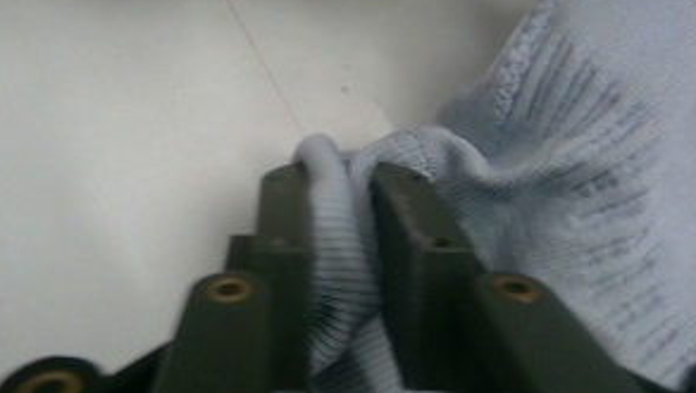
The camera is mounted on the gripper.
closer to viewer the surface at (427, 294) vs the surface at (280, 96) = The surface at (427, 294).
closer to viewer the surface at (480, 70) vs the surface at (120, 77) = The surface at (120, 77).
closer to viewer the surface at (439, 39) vs the surface at (8, 287) = The surface at (8, 287).
Euclidean the surface at (220, 113)–the surface at (120, 77) = 26 mm.
